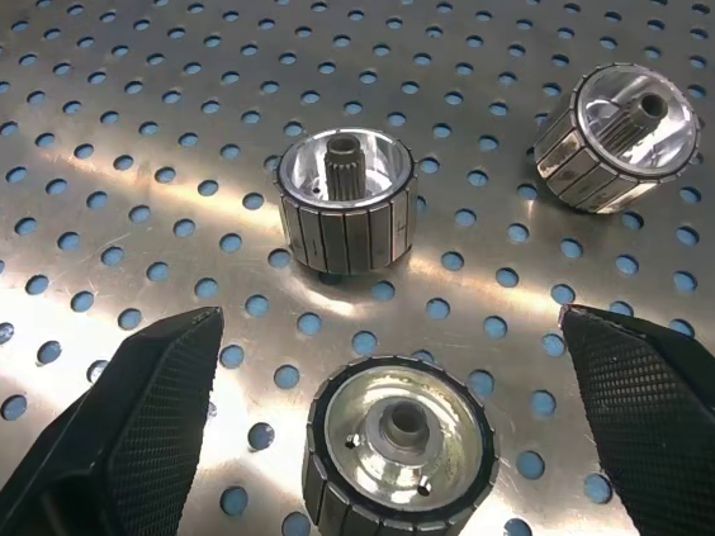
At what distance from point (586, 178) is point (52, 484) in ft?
0.487

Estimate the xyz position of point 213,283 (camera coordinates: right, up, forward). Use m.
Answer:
(-0.043, -0.004, 0.147)

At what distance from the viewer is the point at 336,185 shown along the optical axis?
5.17 inches

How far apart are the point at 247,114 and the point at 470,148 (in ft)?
0.266

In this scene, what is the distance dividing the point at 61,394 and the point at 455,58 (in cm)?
18.0

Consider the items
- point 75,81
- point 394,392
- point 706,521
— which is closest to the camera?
point 706,521

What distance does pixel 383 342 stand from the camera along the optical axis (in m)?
0.139

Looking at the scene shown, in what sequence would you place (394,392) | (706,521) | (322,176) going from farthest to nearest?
(322,176) > (394,392) > (706,521)

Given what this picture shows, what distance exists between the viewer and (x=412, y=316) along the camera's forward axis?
144 millimetres

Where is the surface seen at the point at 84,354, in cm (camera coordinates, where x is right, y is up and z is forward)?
(-7.6, -2.4, 13.5)

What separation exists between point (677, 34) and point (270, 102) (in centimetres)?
16.9

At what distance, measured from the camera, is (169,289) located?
0.477ft

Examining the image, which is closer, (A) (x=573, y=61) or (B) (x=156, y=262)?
(B) (x=156, y=262)

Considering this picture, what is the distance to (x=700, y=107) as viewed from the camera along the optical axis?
0.627 ft

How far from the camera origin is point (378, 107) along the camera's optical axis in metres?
0.184

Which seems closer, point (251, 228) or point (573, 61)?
point (251, 228)

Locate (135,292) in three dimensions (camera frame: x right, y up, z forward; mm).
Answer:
(-66, -7, 145)

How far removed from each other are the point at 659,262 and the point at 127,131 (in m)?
0.183

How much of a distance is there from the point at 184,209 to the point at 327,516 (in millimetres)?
105

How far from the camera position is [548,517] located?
4.67 inches

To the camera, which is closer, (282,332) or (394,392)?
(394,392)

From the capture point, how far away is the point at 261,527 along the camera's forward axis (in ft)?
0.375

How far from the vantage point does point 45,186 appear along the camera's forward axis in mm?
161
